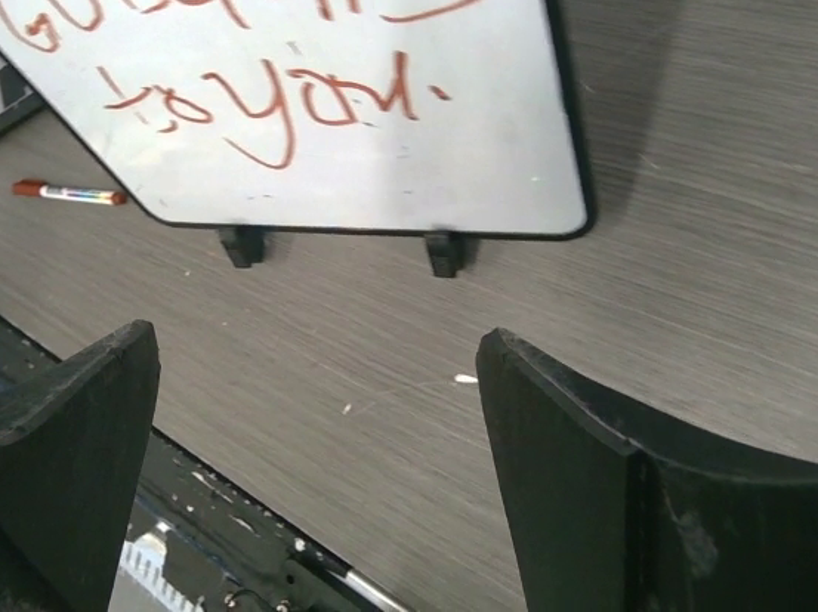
Side offset from my fingertips to the whiteboard at <287, 53> (cm)? Just the number. Count left as positive. 1.5
What's the camera's distance to the whiteboard at <287, 53> (cm)? Just the number. 27.5
